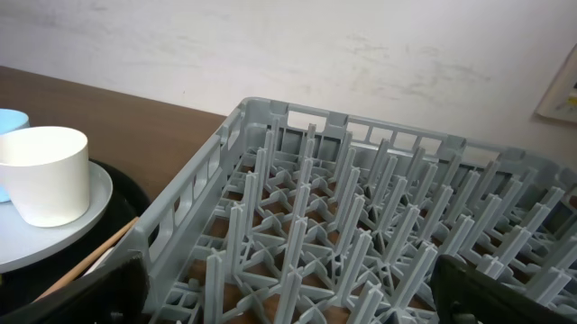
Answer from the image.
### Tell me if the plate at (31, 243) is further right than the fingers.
No.

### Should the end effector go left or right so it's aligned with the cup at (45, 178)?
Left.

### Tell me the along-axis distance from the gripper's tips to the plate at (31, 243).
14.7 centimeters.

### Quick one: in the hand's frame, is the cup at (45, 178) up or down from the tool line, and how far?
Down 4.8 centimeters.

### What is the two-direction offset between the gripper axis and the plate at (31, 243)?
Left 24.6 centimeters, down 11.7 centimeters.

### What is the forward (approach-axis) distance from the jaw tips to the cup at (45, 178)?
15.2 centimeters.

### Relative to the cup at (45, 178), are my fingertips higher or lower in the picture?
Lower.

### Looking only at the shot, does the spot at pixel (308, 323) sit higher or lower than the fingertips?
Lower.

